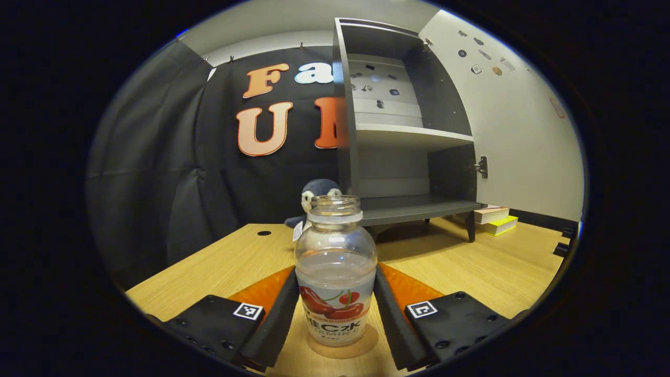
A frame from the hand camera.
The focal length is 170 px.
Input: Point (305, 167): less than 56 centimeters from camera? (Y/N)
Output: N
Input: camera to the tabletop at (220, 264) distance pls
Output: 31.0 centimeters
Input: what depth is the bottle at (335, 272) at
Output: 10.0 centimeters
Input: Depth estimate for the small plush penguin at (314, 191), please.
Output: 36.9 centimeters
